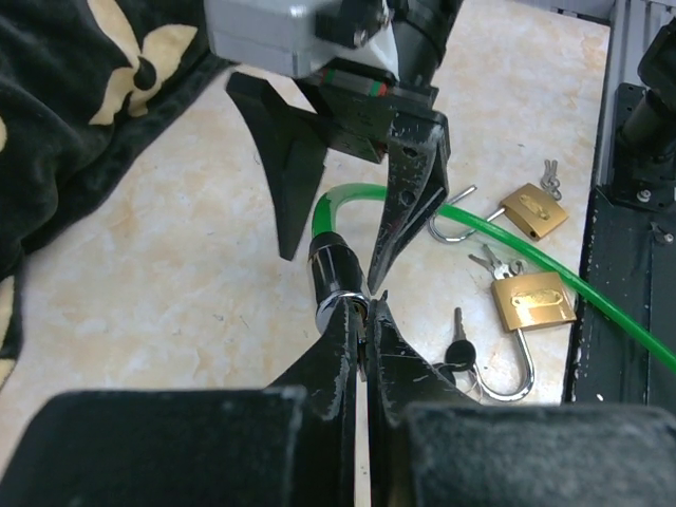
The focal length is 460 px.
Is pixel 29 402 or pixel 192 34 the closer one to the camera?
pixel 29 402

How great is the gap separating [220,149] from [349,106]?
34.2cm

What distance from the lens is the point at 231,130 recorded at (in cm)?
53.4

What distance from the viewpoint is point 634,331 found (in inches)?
15.78

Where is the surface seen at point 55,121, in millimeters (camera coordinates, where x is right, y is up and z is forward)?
(-233, 109, 388)

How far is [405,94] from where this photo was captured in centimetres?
19.9

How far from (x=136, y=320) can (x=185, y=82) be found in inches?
11.33

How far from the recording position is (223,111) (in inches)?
21.56

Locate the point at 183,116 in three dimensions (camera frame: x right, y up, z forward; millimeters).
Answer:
(-180, 160, 543)

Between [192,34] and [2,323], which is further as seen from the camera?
[192,34]

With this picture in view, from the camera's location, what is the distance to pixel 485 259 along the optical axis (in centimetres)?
45.0

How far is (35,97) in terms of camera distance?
1.235ft

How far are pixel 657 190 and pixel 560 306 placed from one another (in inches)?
7.87

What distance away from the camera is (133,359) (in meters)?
0.403

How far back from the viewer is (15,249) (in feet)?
1.308

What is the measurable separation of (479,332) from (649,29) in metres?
0.560

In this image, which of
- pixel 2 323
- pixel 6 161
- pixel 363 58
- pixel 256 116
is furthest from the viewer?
pixel 2 323

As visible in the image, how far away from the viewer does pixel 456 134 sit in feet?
1.748

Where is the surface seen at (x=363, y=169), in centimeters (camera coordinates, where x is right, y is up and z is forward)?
(2.9, 9.3, 50.5)

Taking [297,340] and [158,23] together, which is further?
[158,23]

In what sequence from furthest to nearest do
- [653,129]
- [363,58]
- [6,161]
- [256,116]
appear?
[653,129] > [6,161] > [256,116] > [363,58]

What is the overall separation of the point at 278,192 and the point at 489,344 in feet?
0.828

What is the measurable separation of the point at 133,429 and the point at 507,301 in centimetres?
41.5
